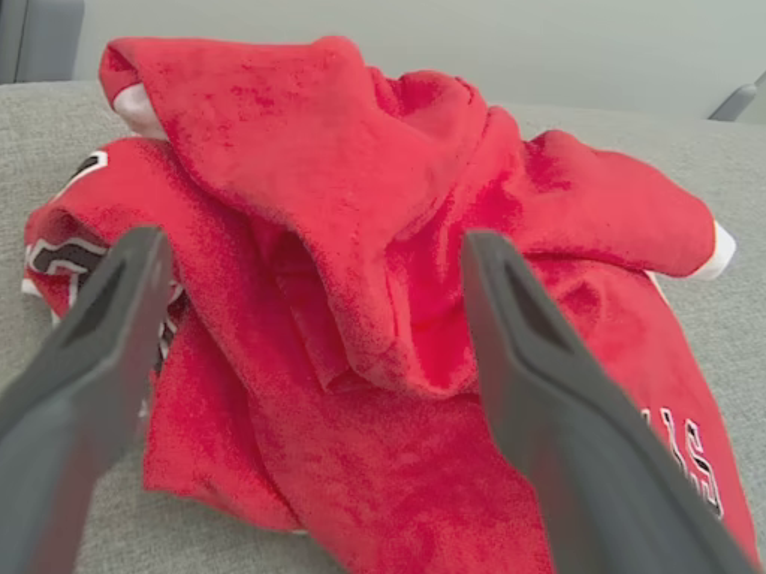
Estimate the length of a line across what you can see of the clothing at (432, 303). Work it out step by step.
Actual size ≈ 12.6 cm
Edges: (322, 545), (516, 122)
Size in pixels = sqrt((516 - 322)^2 + (545 - 122)^2) = 465 px
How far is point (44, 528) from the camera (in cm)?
6.8
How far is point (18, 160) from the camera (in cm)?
29.5
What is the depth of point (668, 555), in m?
0.062
